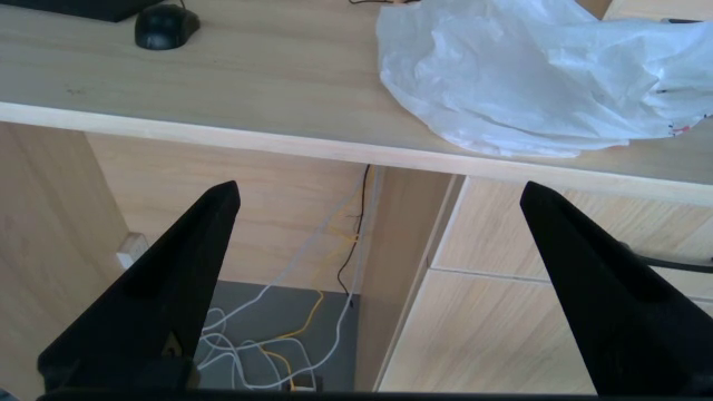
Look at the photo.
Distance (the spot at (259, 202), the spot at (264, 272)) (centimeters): 31.4
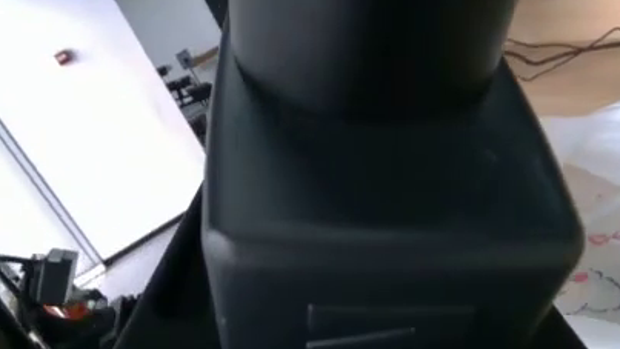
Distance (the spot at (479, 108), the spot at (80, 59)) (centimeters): 426.2
